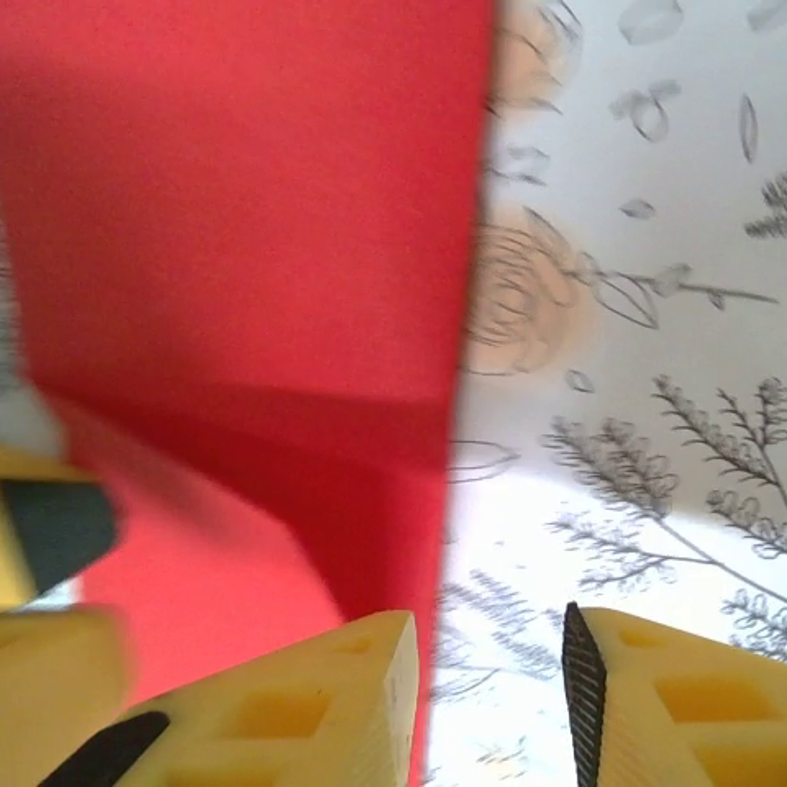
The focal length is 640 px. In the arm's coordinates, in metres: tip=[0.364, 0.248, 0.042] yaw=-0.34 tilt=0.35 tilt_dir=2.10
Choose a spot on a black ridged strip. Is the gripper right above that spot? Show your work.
Black ridged strip: at (582, 656)
Spot straight below the gripper: (534, 549)
Error right in the image ≈ 0.013 m
Error up in the image ≈ 0.005 m, after correcting for the viewing angle (in raw pixels, the point is below the landing spot)
Image right, in the arm's axes = (cos(yaw), sin(yaw)) = (cos(-0.34), sin(-0.34)) = (0.943, -0.333)
Image up, in the arm's axes = (-sin(yaw), cos(yaw)) = (0.333, 0.943)
Move = error right * image right + error up * image up = 0.013 * (0.943, -0.333) + 0.005 * (0.333, 0.943) = (0.014, 0.000) m
New position = tip + move = (0.364, 0.248) + (0.014, 0.000) = (0.378, 0.248) m
Distance to move = sqrt(0.014^2 + 0.000^2) = 0.014 m
Lined up (within 0.02 m)? 0.014 < 0.02, so yes
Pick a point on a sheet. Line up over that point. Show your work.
Sheet: at (732, 430)
Spot straight below the gripper: (534, 549)
Error right in the image ≈ 0.034 m
Error up in the image ≈ 0.025 m
Image right, in the arm's axes = (cos(yaw), sin(yaw)) = (cos(-0.34), sin(-0.34)) = (0.943, -0.333)
Image up, in the arm's axes = (-sin(yaw), cos(yaw)) = (0.333, 0.943)
Move = error right * image right + error up * image up = 0.034 * (0.943, -0.333) + 0.025 * (0.333, 0.943) = (0.040, 0.012) m
New position = tip + move = (0.364, 0.248) + (0.040, 0.012) = (0.404, 0.260) m
Distance to move = sqrt(0.040^2 + 0.012^2) = 0.042 m
Lined up before the move (within 0.02 m)? 0.042 >= 0.02, so no
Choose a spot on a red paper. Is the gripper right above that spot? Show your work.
Red paper: at (236, 181)
Spot straight below the gripper: (534, 549)
Error right in the image ≈ -0.055 m
Error up in the image ≈ 0.069 m
Image right, in the arm's axes = (cos(yaw), sin(yaw)) = (cos(-0.34), sin(-0.34)) = (0.943, -0.333)
Image up, in the arm's axes = (-sin(yaw), cos(yaw)) = (0.333, 0.943)
Move = error right * image right + error up * image up = -0.055 * (0.943, -0.333) + 0.069 * (0.333, 0.943) = (-0.029, 0.083) m
New position = tip + move = (0.364, 0.248) + (-0.029, 0.083) = (0.335, 0.331) m
Distance to move = sqrt((-0.029)^2 + 0.083^2) = 0.088 m
Lined up (within 0.02 m)? 0.088 >= 0.02, so no
